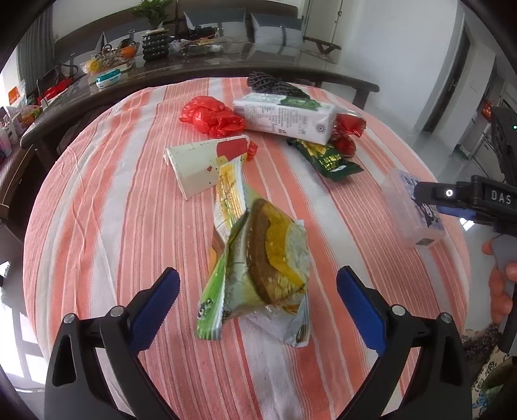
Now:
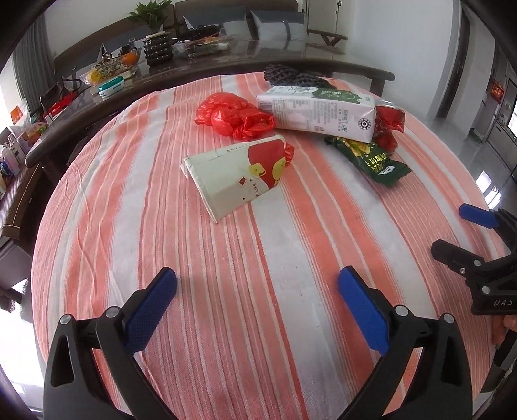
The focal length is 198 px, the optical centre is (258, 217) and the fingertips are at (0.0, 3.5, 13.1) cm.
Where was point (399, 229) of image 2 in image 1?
[343, 217]
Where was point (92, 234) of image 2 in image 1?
[85, 206]
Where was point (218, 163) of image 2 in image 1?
[192, 154]
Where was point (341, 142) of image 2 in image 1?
[300, 143]
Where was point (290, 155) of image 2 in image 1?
[252, 151]
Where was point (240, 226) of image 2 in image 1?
[205, 203]
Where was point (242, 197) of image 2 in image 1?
[208, 181]
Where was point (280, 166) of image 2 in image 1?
[242, 159]
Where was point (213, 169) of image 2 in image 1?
[188, 158]
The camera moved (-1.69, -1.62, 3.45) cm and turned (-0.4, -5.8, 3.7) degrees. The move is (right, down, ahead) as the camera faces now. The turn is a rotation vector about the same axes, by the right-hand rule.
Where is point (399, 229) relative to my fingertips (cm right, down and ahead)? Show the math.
Same point in image 1: (343, 217)
Lens distortion: too large to triangulate
Estimated depth: about 13.0 cm
Right of the camera: about 11.4 cm
Down from the camera: about 1.0 cm
From the fingertips = (right, down, depth) - fingertips = (11.4, 1.0, 13.0) - (0.0, 3.5, 13.1) = (11.4, -2.5, -0.1) cm
Would the fingertips close on that exact spot? no
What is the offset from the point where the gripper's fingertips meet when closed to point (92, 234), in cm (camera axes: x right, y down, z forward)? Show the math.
Same point in image 1: (85, 206)
Lens distortion: too large to triangulate
Estimated depth: about 12.5 cm
Right of the camera: about -14.2 cm
Down from the camera: about 1.5 cm
From the fingertips = (right, down, depth) - fingertips = (-14.2, 1.5, 12.5) - (0.0, 3.5, 13.1) = (-14.2, -2.0, -0.6) cm
Would the fingertips close on that exact spot? no
